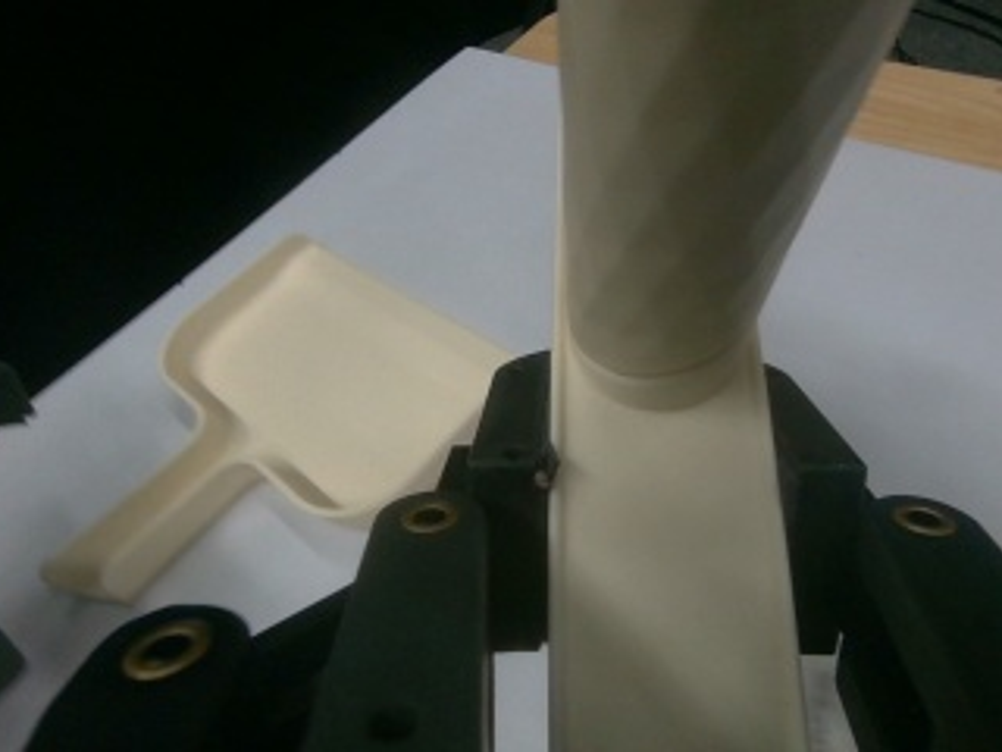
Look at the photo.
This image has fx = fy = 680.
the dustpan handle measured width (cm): 3
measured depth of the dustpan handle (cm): 26
